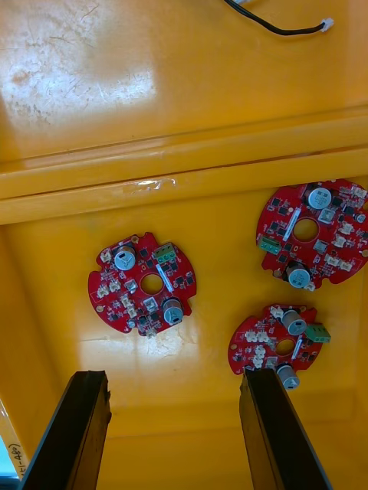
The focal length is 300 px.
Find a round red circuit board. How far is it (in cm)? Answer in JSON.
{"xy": [248, 346], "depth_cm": 26.9}
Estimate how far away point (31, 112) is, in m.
0.222
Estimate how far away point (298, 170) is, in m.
0.167
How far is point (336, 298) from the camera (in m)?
0.264
